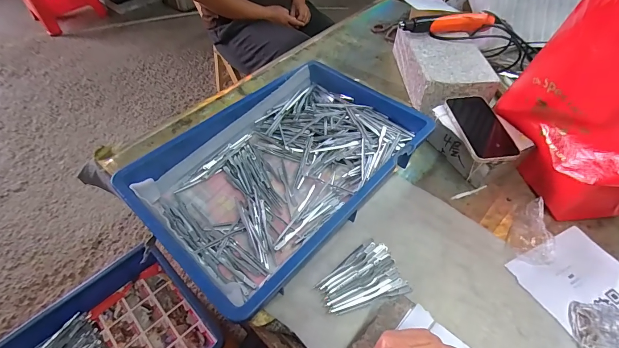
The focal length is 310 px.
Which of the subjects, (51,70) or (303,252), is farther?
(51,70)

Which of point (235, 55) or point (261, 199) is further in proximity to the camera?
point (235, 55)

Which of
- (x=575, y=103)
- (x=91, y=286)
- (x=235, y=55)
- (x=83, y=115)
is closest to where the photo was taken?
(x=575, y=103)

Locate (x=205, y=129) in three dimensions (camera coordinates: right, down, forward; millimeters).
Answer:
(-168, -73, 508)

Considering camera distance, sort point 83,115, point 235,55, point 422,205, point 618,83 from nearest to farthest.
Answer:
point 618,83, point 422,205, point 235,55, point 83,115

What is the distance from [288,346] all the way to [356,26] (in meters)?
0.764

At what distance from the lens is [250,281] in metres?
0.411

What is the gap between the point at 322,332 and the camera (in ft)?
1.238

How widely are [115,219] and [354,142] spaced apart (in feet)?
2.949

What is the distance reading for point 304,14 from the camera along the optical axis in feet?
3.310

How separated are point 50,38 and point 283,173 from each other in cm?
149.6

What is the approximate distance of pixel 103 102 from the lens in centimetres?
133.4

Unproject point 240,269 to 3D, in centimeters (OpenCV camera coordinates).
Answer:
(-9.4, 12.9, 42.3)

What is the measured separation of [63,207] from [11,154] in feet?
0.931

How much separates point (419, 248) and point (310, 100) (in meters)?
0.326

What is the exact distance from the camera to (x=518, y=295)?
1.350ft

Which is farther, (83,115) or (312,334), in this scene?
(83,115)

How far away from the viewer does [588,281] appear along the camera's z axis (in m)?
0.421

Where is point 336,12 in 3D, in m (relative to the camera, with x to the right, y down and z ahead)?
(0.161, -0.965, 1.877)

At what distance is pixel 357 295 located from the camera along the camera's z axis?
0.408m

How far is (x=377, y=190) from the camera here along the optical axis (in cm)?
51.4

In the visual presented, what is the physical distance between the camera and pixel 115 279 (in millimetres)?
641

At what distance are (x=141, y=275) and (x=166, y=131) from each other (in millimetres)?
330
